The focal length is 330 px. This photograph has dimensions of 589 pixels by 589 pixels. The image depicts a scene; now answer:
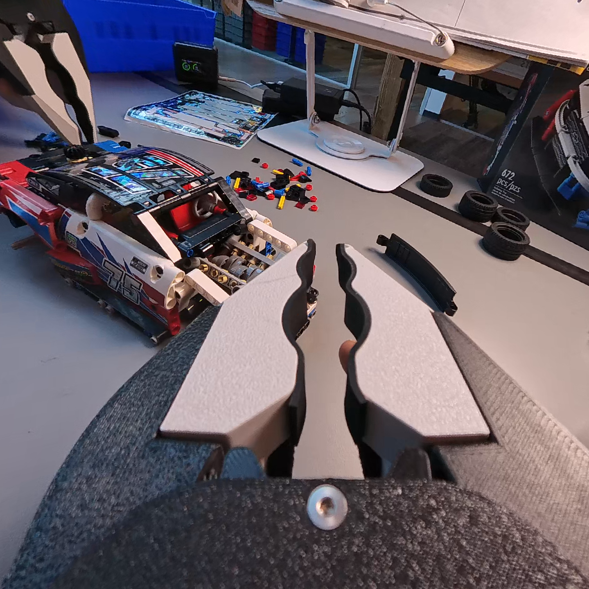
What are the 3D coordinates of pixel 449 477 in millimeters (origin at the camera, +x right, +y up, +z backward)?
(28, -32, -57)

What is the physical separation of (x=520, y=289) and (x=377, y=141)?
367 millimetres

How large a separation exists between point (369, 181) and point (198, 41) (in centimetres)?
52.8

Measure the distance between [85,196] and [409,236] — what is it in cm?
28.3

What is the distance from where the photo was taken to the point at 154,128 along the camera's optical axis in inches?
17.86

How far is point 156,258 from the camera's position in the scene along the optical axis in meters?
0.202

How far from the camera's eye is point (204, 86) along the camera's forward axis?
62.9 cm

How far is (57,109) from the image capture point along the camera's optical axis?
34.1 centimetres

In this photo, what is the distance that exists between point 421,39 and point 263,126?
269mm

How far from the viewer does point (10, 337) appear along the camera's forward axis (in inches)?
8.37

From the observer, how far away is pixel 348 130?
0.548 meters

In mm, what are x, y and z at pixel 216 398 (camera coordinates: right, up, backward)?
(-15, -22, -73)

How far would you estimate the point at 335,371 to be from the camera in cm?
21.6

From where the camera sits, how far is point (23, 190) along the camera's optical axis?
9.29 inches

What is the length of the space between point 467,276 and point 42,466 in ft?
1.074

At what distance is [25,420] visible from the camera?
0.595 feet

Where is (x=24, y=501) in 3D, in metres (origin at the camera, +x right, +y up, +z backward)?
(-0.111, -0.086, -0.158)
